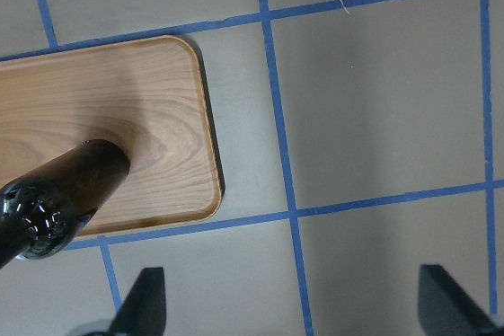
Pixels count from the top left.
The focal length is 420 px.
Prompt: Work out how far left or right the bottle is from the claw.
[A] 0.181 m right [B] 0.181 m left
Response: B

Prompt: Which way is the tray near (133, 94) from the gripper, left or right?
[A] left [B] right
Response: A

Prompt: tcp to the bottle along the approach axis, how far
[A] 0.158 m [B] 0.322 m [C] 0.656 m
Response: A

